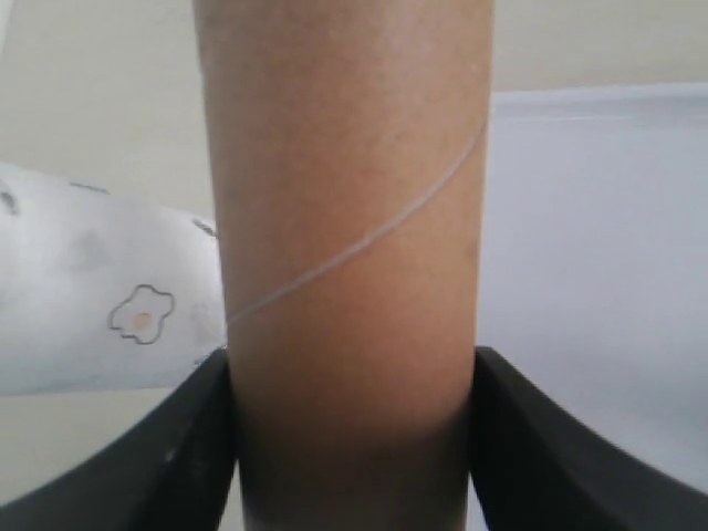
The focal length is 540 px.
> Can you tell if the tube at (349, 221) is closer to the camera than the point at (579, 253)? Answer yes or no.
yes
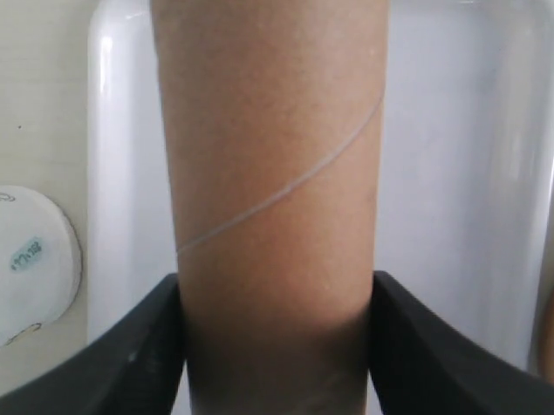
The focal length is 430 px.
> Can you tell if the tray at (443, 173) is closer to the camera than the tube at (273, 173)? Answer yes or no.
no
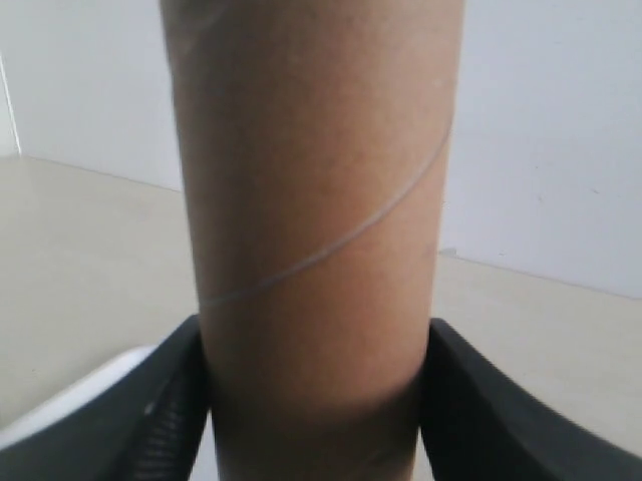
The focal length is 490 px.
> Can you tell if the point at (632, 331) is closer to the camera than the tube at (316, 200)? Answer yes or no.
no
